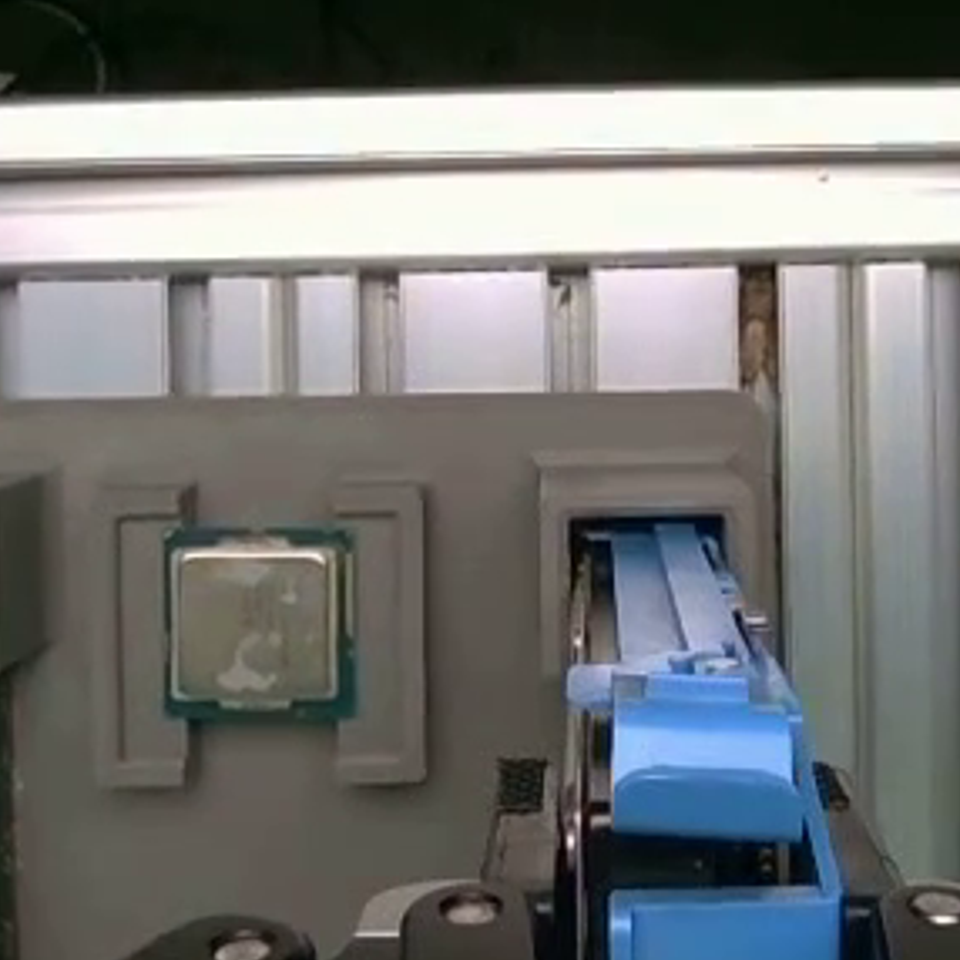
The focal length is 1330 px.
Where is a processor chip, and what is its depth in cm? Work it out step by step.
Pixel: (260, 602)
Endpoints: (260, 532), (260, 716)
Span in pixels = 716 - 532 = 184 px
Real span ≈ 3.7 cm
Depth = focal length × real span / span in pixels = 1330 × 3.7 / 184 = 26.7 cm
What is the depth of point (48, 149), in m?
0.276
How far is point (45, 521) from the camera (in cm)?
26.4
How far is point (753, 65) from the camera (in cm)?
111.2
